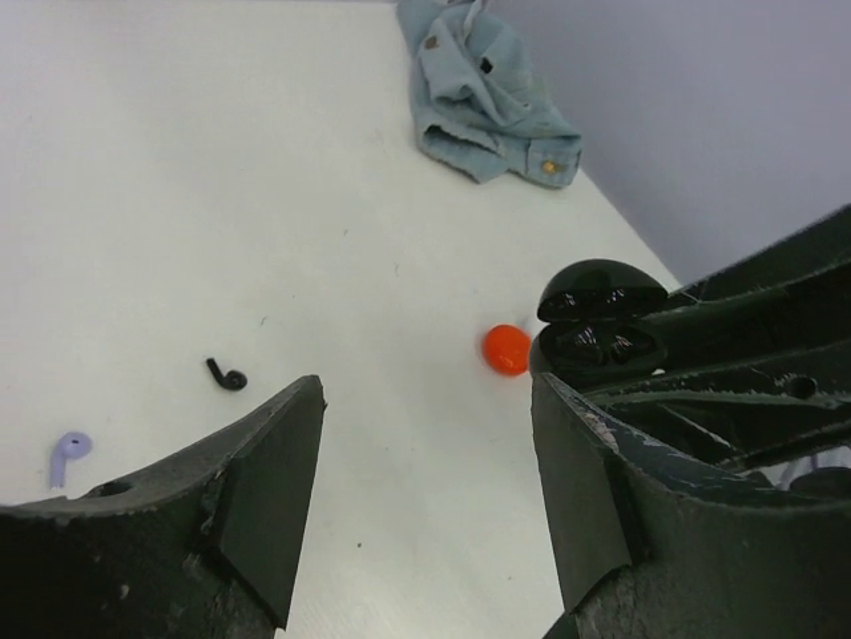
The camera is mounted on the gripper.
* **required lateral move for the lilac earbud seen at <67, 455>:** Left.
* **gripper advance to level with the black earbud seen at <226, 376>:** 12 cm.
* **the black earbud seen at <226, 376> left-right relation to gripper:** Left.
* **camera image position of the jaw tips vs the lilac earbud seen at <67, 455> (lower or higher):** Higher.
